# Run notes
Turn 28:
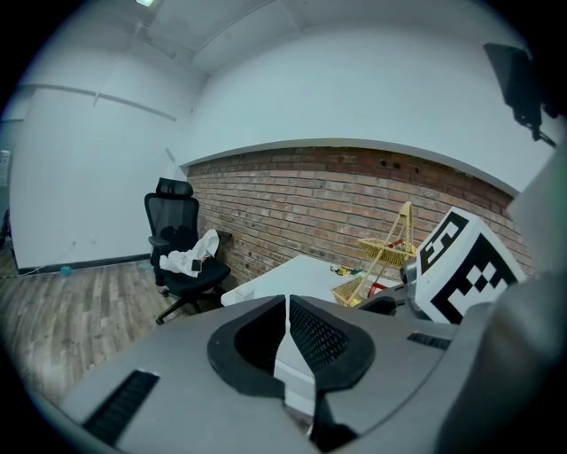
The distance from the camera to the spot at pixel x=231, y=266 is 1.16 m.
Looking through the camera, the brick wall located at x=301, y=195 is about 0.82 m away.
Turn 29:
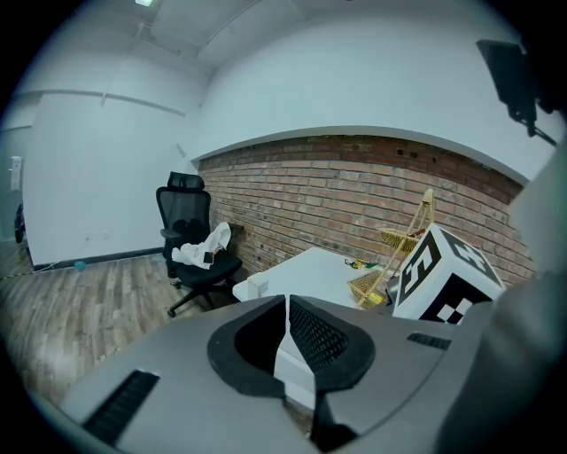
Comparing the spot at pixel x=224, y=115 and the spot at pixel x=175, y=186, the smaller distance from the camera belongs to the spot at pixel x=175, y=186.
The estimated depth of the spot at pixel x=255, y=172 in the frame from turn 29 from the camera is 1.02 m.
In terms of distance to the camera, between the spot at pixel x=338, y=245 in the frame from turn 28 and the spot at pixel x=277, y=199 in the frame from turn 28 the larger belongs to the spot at pixel x=277, y=199 in the frame from turn 28.
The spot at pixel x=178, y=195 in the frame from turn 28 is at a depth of 0.98 m.
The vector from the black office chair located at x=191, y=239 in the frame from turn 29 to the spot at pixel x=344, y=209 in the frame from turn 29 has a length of 1.21 m.
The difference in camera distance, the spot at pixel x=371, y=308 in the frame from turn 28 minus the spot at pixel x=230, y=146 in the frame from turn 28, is -0.78 m.
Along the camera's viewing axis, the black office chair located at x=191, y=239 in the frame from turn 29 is 1.03 m out.
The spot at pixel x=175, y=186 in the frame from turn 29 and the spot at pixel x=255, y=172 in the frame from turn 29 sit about 0.69 m from each other.
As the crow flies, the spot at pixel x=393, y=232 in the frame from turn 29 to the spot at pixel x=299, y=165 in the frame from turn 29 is 0.72 m.
